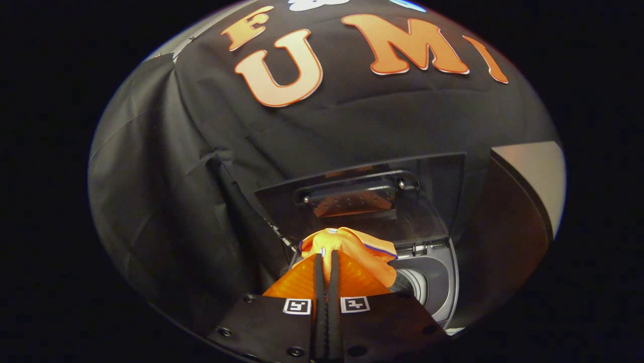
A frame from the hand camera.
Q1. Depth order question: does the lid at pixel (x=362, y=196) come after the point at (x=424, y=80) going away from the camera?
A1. No

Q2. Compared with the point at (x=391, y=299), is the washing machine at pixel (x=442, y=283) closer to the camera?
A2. No

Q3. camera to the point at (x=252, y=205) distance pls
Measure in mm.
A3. About 733 mm

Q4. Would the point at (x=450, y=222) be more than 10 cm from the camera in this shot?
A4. Yes

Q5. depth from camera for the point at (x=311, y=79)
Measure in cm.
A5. About 41.1 cm

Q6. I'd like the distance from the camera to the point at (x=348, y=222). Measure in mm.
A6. About 287 mm

